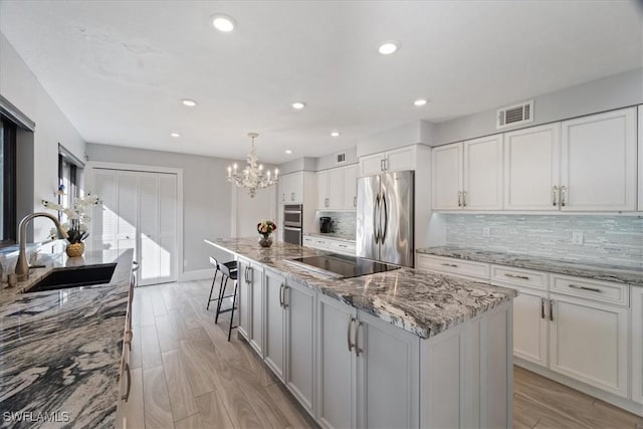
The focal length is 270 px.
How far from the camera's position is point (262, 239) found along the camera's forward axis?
3.15 m

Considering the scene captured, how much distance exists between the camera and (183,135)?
3.95m

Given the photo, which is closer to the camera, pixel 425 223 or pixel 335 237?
pixel 425 223

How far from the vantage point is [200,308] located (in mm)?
3789

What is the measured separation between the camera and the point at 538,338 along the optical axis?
2.30m

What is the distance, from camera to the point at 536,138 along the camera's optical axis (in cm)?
260

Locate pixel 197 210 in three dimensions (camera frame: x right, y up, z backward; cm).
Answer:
(-245, 8, -535)

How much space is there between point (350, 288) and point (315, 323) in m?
0.38

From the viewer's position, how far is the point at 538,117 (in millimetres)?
2568

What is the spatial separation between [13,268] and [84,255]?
0.77m

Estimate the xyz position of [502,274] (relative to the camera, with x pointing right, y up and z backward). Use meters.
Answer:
(1.69, -0.56, -2.52)

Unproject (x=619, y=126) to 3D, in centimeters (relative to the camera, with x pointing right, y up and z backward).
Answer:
(237, 70, -215)

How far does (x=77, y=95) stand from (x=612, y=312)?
4.89m

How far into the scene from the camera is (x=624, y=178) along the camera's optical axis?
6.97ft

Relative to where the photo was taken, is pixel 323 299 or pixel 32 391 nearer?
pixel 32 391

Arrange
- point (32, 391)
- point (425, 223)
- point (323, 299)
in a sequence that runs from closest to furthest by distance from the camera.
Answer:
point (32, 391)
point (323, 299)
point (425, 223)

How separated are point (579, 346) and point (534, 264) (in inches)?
25.7

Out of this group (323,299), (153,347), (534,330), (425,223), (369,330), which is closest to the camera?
(369,330)

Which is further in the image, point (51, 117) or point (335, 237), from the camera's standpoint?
point (335, 237)

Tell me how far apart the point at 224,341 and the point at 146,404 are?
3.13ft

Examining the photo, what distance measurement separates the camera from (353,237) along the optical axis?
4.89m

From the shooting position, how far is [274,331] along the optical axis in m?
2.17

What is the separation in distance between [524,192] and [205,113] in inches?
136
